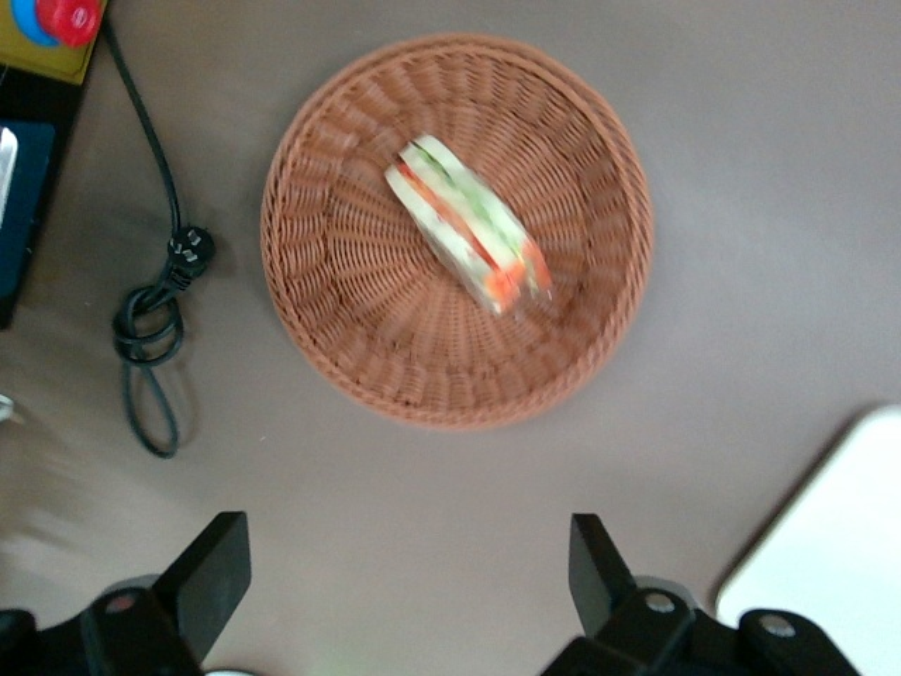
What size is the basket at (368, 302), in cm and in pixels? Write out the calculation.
True size: about 29.0 cm
Opposite edges: (424, 38), (488, 425)
Size in pixels = sqrt((488 - 424)^2 + (425 - 38)^2) = 392 px
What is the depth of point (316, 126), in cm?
40.1
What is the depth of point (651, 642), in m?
0.093
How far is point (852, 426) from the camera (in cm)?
48.8
